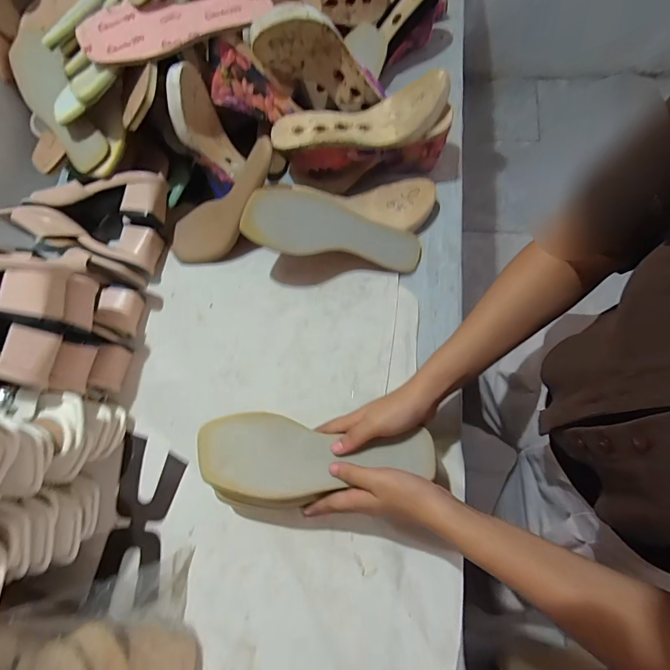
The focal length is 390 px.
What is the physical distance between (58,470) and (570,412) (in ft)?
1.779

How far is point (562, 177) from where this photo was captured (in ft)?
4.526

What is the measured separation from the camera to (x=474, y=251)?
53.54 inches

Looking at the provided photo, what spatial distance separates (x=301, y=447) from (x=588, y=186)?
1.473 metres

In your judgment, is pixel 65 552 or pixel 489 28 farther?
pixel 489 28

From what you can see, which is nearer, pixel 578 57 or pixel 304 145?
pixel 304 145

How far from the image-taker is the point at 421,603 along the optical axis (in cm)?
43.1

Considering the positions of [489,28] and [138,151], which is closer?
[138,151]

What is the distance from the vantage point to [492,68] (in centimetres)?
141.3

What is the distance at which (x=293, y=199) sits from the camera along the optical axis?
0.511m

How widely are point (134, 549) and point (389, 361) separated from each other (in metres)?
0.395

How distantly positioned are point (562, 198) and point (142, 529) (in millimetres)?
1531

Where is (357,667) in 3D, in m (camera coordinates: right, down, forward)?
(0.023, 0.346, 0.412)

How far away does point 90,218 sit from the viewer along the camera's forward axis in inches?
22.62

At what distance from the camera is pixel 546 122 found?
1442 mm

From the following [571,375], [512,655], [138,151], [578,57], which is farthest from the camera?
[578,57]

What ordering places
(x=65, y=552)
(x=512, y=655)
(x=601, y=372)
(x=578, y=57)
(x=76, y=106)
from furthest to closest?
(x=578, y=57) > (x=512, y=655) > (x=76, y=106) > (x=65, y=552) > (x=601, y=372)

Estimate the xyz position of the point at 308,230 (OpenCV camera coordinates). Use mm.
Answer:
(-36, -137, 516)

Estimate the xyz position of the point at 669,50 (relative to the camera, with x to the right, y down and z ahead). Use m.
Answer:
(1.202, -1.026, 1.467)

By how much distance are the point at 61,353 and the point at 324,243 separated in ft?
1.128

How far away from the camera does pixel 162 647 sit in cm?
40.6

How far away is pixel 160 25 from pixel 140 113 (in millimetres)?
113

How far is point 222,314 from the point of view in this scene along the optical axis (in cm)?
56.8
